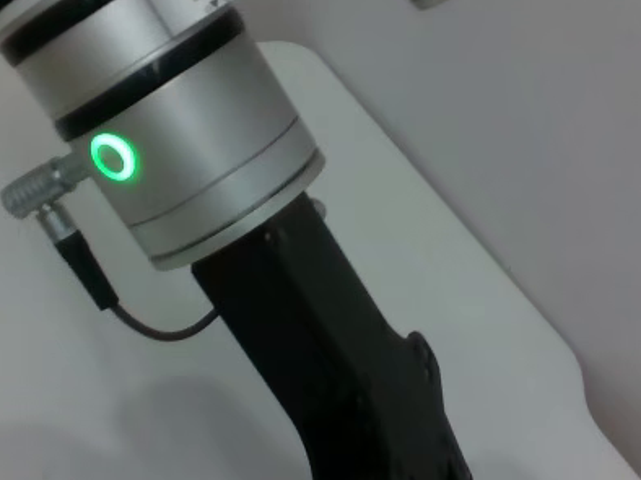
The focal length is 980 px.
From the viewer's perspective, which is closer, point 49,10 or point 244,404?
point 49,10

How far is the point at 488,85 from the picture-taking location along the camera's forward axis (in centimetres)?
69.5

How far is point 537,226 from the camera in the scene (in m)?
0.671

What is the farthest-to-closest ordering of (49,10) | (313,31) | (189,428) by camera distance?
1. (313,31)
2. (189,428)
3. (49,10)

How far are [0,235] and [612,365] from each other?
38.3 centimetres

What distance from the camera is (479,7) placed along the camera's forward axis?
69.2 centimetres

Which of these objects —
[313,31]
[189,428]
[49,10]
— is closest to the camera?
[49,10]

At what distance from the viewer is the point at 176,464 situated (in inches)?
18.78

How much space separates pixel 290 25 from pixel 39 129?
1.127 feet

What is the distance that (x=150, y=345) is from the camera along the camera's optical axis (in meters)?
0.531

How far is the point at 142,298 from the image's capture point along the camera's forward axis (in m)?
0.561

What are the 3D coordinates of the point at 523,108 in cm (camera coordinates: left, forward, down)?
(-13.6, 66.7, -8.9)

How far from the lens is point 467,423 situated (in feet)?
1.885

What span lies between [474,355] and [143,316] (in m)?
0.211

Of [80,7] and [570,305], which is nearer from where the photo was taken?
[80,7]

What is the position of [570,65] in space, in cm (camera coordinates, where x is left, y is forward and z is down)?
(-15.6, 62.1, -10.9)

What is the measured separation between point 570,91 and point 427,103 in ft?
0.522

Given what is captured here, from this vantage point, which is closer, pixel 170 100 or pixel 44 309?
pixel 170 100

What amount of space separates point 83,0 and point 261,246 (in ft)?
0.264

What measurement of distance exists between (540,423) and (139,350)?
243 millimetres

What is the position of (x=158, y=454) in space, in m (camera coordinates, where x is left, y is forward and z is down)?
(0.079, 0.479, 0.105)

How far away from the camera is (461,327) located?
0.644 meters

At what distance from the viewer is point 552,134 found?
646mm
